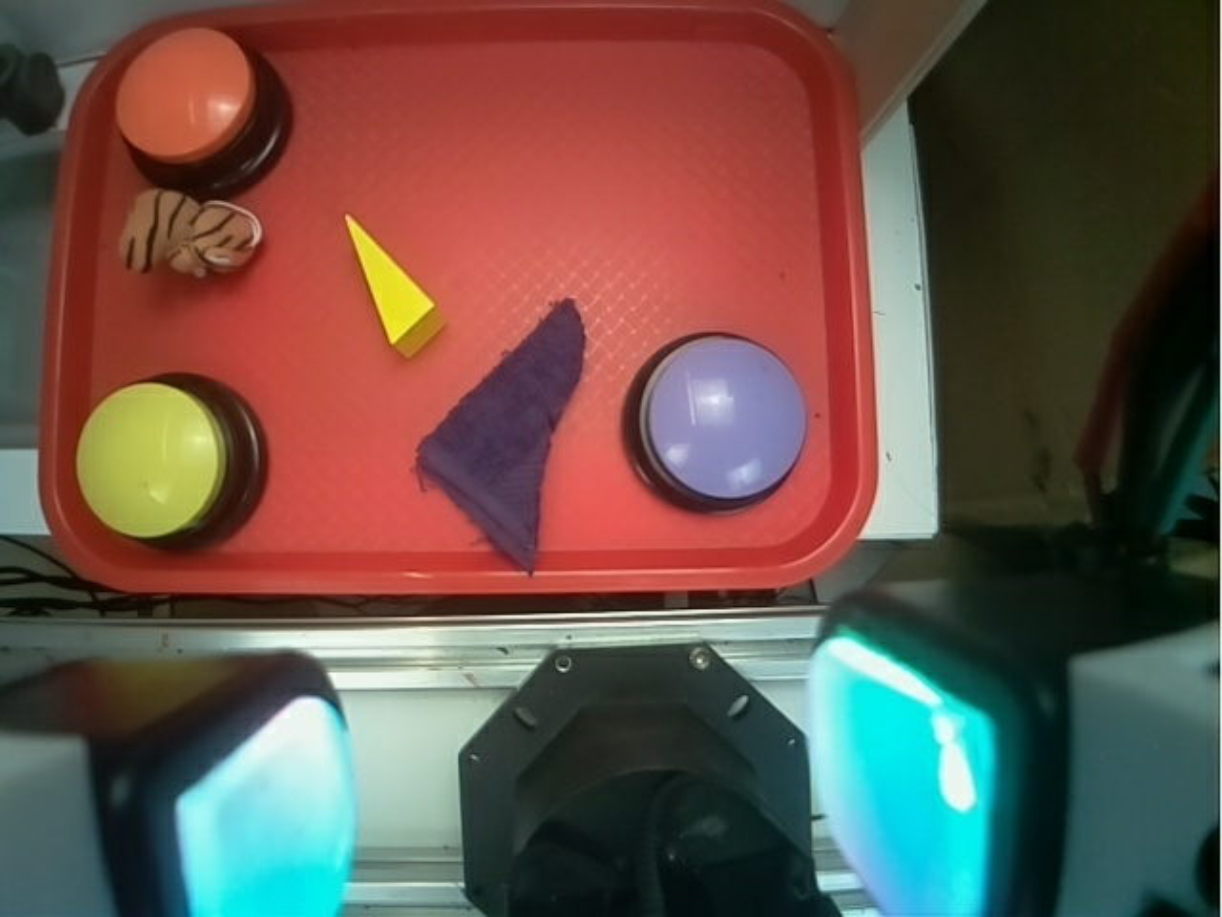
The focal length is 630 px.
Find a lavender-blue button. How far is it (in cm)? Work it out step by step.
Pixel: (720, 417)
Edge pixels: (723, 337), (723, 507)
Size in pixels = 507 - 337 = 170 px
True size ≈ 7.7 cm
Depth = focal length × true size / size in pixels = 630 × 7.7 / 170 = 28.5 cm
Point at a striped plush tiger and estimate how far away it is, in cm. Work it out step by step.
Pixel: (186, 230)
Edge pixels: (122, 229), (259, 240)
Size in pixels = √((259 - 122)² + (240 - 229)²) = 137 px
True size ≈ 5.8 cm
Depth = focal length × true size / size in pixels = 630 × 5.8 / 137 = 26.7 cm
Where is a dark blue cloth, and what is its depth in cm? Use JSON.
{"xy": [505, 442], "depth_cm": 29.3}
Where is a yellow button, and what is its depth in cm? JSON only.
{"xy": [157, 463], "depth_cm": 27.0}
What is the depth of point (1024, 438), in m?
0.306
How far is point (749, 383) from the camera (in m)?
0.282
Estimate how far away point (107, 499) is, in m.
0.269
